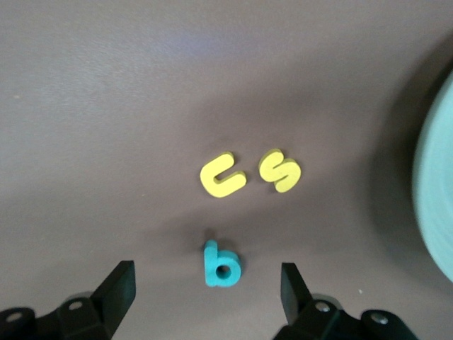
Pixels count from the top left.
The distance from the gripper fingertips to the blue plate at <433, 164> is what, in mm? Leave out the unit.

135

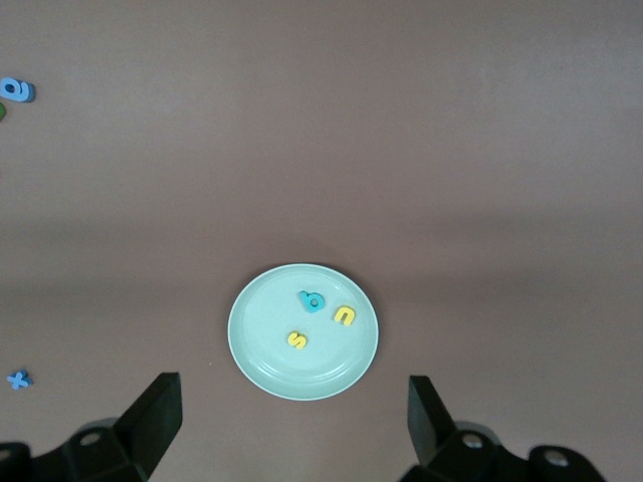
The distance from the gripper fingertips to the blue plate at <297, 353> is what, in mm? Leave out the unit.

390

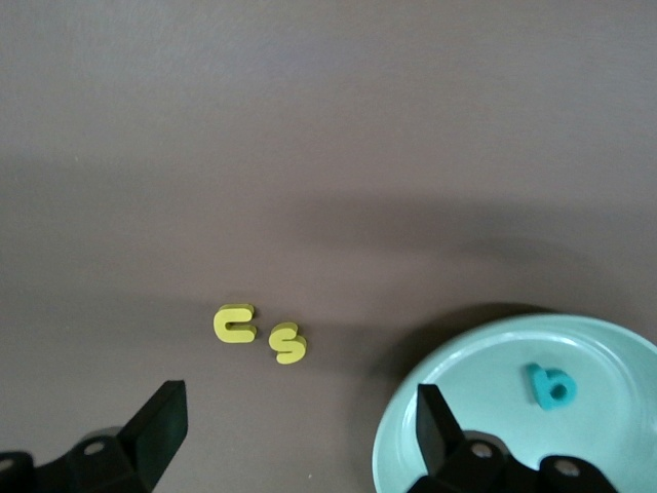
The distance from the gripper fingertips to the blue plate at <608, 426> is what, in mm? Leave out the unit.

229

